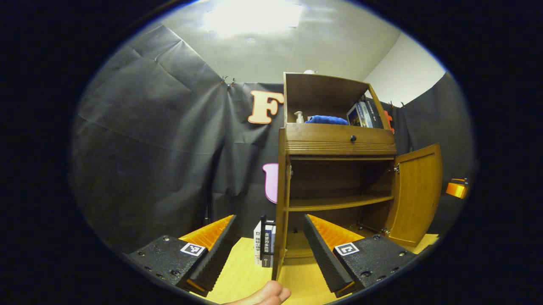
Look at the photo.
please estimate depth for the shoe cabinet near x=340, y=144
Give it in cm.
Roughly 44.4 centimetres.

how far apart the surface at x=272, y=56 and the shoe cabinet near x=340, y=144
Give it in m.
Roughly 2.012 metres.

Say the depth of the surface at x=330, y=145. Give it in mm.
Roughly 446 millimetres.

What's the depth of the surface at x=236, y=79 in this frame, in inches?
Roughly 39.9 inches.

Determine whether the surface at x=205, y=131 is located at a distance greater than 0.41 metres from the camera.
Yes.

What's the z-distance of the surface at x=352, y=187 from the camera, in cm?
Roughly 71.0 centimetres.

